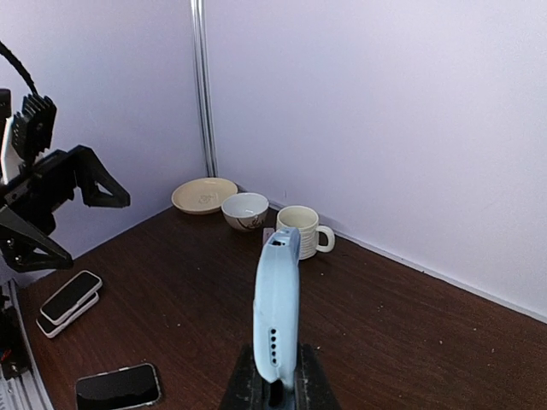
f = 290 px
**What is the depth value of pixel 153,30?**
644 millimetres

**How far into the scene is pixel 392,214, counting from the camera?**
617 millimetres

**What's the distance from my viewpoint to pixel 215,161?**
964 millimetres

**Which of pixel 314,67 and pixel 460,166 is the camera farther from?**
pixel 314,67

